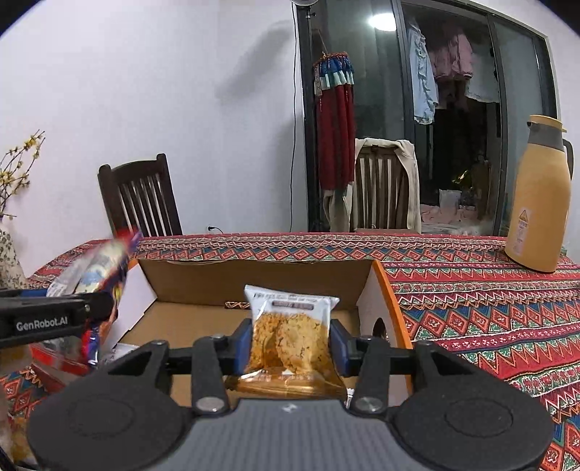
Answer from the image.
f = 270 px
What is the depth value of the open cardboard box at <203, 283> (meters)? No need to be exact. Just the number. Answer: 0.35
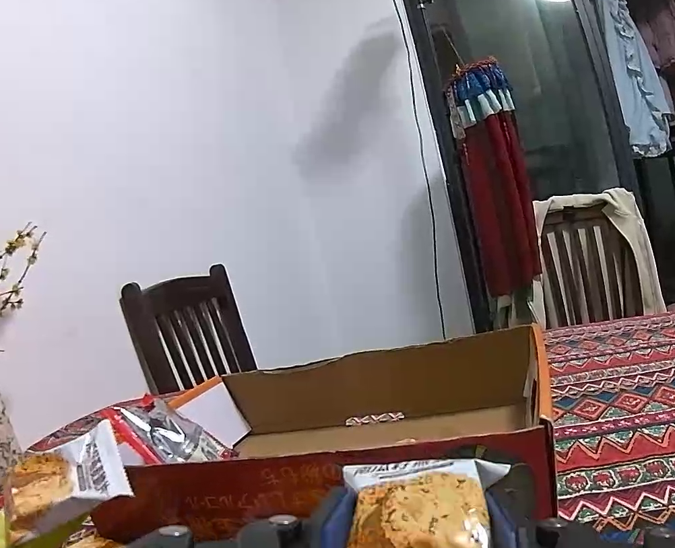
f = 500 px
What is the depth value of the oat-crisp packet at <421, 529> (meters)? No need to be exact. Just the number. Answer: 0.11
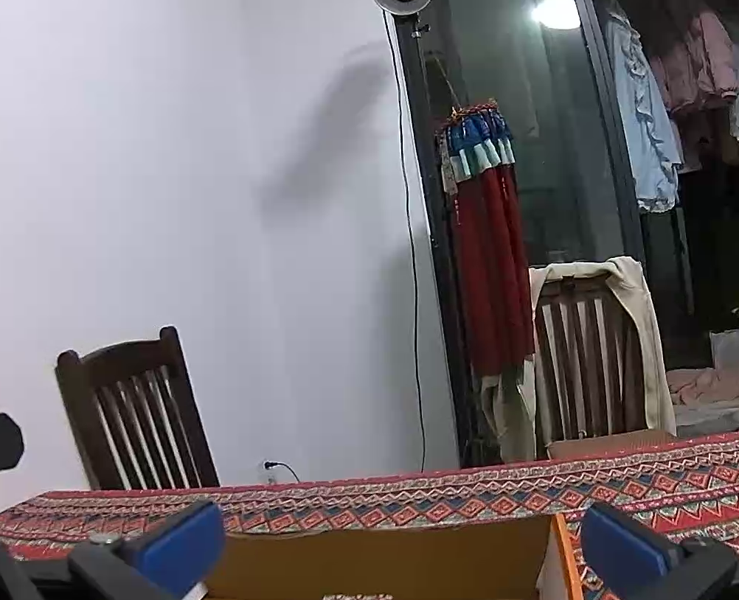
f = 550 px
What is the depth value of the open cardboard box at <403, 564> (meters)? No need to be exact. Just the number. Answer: 0.38
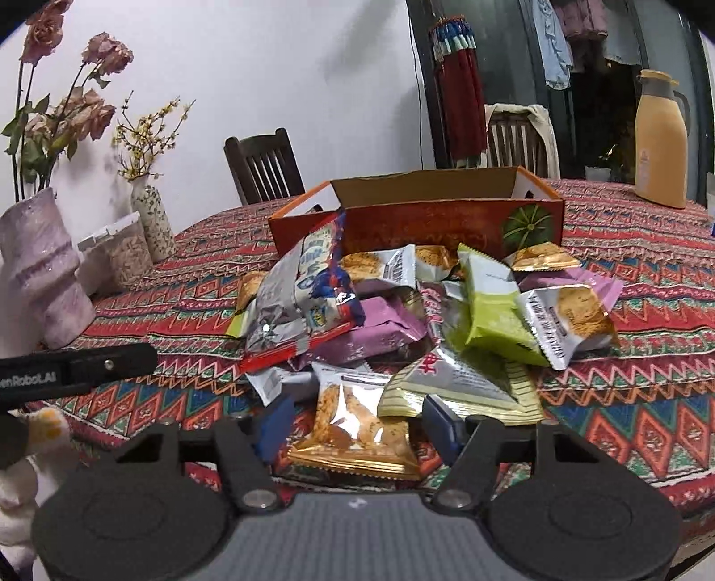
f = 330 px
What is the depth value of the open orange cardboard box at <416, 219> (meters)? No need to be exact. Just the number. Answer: 0.33
